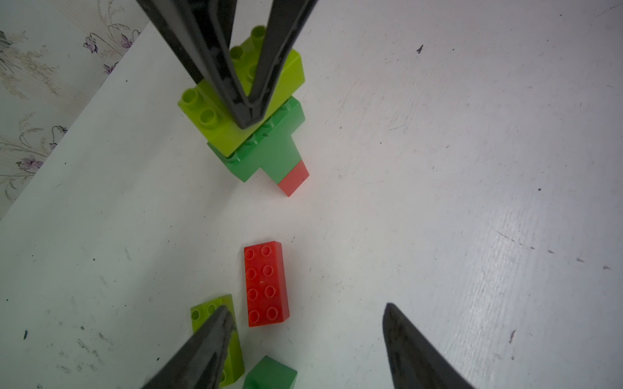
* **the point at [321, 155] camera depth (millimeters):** 239
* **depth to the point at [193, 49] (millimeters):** 69
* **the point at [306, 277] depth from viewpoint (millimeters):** 207
